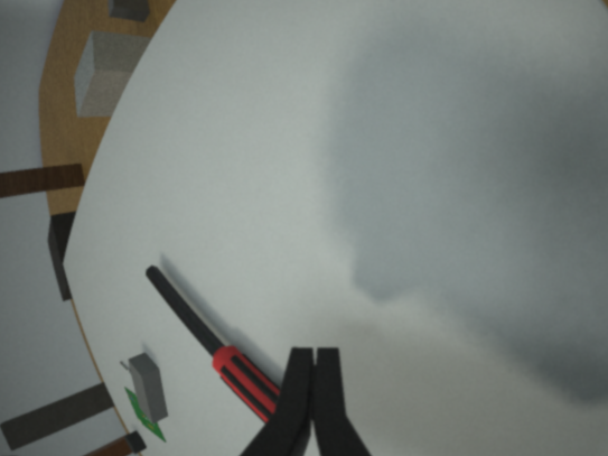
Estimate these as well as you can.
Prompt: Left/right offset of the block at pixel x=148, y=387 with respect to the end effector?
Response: Left: 16.3 cm.

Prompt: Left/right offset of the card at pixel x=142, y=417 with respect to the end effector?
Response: Left: 24.3 cm.

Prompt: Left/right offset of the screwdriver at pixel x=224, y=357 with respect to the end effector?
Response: Left: 5.3 cm.

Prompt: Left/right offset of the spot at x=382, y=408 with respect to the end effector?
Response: Right: 2.4 cm.

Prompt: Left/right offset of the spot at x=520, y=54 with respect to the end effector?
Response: Right: 6.0 cm.

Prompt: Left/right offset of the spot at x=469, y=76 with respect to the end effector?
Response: Right: 4.7 cm.

